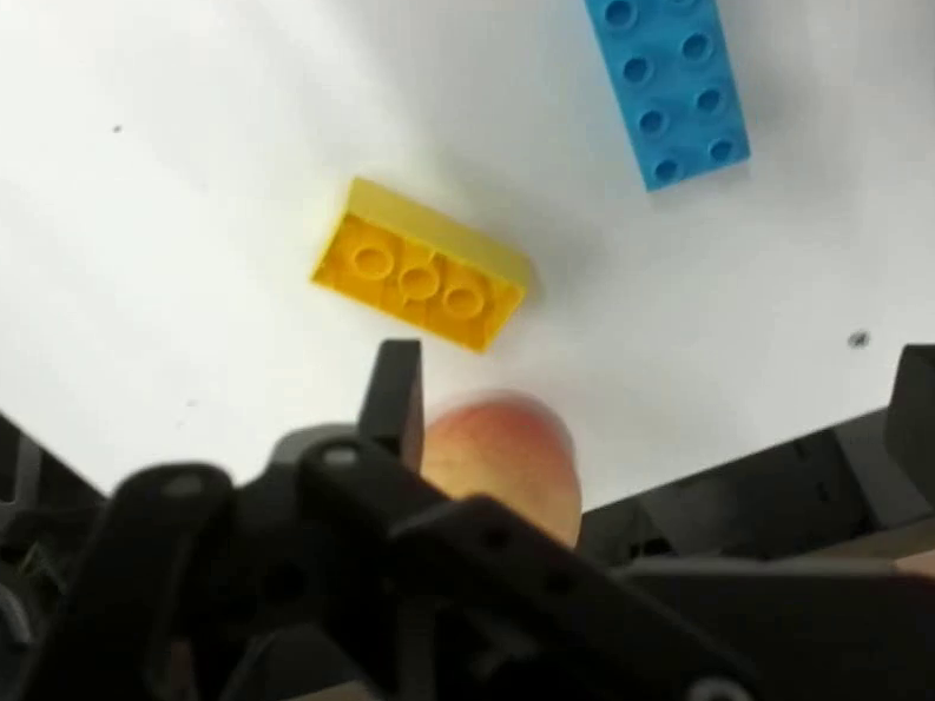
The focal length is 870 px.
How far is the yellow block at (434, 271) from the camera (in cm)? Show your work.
True span ≈ 6.5 cm
Edges: (337, 229), (516, 307)
Apparent span = √((516 − 337)² + (307 − 229)²) = 195 px
Distance = focal length × true span / apparent span = 870 × 6.5 / 195 = 29.0 cm
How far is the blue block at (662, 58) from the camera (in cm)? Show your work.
True span ≈ 3.3 cm
Edges: (610, 76), (723, 39)
Apparent span = √((723 − 610)² + (76 − 39)²) = 119 px
Distance = focal length × true span / apparent span = 870 × 3.3 / 119 = 24.1 cm
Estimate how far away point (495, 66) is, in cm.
26.4
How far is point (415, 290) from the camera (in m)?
0.292
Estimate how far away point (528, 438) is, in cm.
32.7
